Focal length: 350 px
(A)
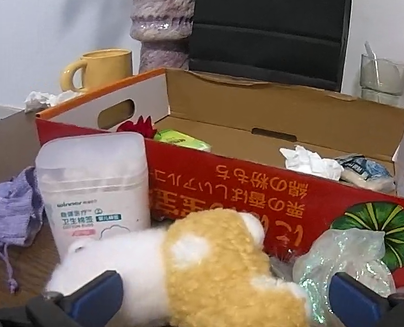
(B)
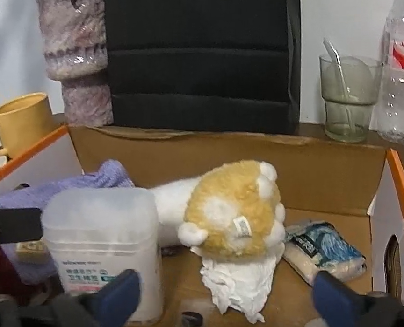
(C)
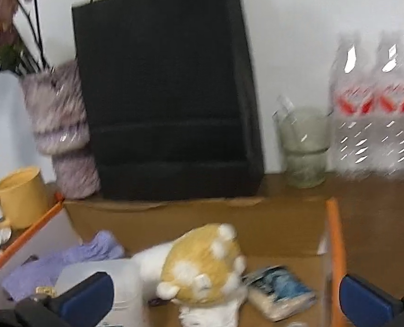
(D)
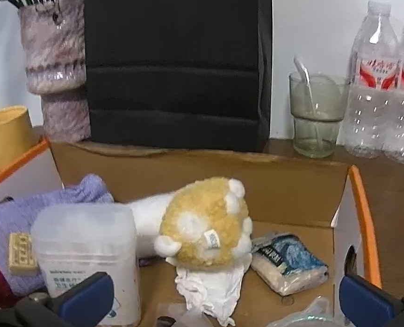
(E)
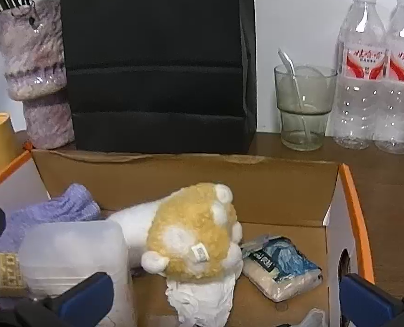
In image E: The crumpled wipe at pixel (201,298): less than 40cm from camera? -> yes
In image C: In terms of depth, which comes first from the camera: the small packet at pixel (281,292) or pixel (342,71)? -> small packet at pixel (281,292)
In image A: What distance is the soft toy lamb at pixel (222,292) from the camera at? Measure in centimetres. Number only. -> 13.9
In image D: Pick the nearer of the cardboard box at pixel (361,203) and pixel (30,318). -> pixel (30,318)
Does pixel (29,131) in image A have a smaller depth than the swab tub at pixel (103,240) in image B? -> no
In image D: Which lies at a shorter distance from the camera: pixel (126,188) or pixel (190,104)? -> pixel (126,188)
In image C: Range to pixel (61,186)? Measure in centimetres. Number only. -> 61.3
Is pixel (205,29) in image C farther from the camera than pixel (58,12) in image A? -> no
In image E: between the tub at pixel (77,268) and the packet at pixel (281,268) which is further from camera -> packet
